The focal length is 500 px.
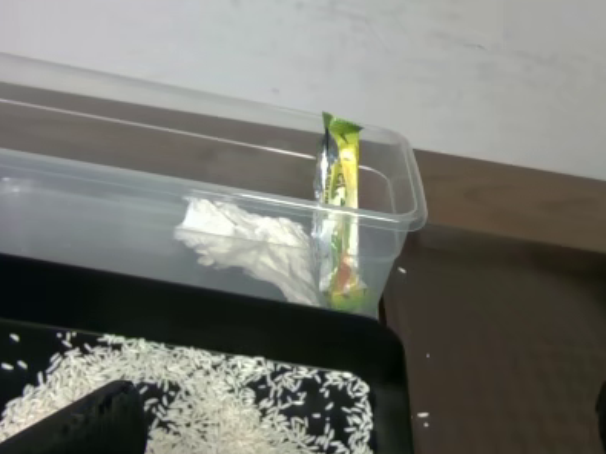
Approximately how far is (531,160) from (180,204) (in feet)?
1.71

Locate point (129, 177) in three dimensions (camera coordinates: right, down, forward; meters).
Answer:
(-0.086, -0.025, 0.263)

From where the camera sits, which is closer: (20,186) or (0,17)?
(20,186)

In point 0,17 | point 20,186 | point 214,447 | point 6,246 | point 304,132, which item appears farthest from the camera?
point 0,17

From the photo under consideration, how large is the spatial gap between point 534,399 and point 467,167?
35.2cm

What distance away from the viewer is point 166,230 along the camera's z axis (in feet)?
0.93

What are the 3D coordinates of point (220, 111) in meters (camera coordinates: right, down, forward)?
(-0.059, -0.085, 0.375)

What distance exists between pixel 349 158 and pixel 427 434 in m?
0.18

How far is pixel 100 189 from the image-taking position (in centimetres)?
27.1

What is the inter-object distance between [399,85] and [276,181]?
258 mm

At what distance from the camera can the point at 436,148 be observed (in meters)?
0.62

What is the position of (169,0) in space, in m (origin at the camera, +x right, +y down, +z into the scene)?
(-0.134, -0.231, 0.529)

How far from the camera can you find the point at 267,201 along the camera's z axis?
265 mm

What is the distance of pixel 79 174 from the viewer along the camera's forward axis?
0.864 ft

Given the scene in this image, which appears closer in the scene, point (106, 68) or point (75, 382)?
point (75, 382)

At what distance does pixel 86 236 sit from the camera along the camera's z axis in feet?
0.95

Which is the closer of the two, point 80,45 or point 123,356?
point 123,356

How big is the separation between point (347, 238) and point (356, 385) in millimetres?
92

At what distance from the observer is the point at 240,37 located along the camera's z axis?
549 mm

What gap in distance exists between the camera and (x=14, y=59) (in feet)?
1.20

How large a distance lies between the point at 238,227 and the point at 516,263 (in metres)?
0.28

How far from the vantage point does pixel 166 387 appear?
0.28 metres

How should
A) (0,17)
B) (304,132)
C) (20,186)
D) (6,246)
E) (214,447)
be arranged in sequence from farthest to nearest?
(0,17) → (304,132) → (6,246) → (20,186) → (214,447)
